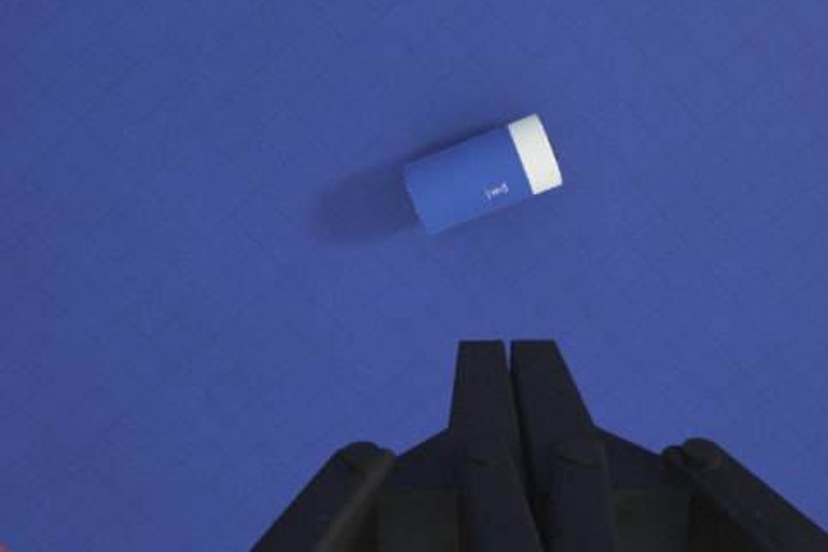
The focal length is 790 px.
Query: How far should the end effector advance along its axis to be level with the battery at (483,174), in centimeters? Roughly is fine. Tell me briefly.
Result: Along the gripper's pointing direction, the battery at (483,174) lies ahead of the fingertips by 14cm.
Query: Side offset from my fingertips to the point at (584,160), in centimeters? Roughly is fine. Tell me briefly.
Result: The side offset from the fingertips to the point at (584,160) works out to 4cm right.
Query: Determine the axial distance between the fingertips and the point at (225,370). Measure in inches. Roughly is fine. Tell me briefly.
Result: Looking down the gripper's axis, the fingertips are behind the point at (225,370) by 6in.
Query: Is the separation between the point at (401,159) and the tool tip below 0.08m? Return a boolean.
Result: False
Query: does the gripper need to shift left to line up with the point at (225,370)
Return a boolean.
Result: True
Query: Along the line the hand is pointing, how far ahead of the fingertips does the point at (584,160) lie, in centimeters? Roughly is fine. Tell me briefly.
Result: Along the tool axis, the point at (584,160) sits beyond the tool tip by 17cm.
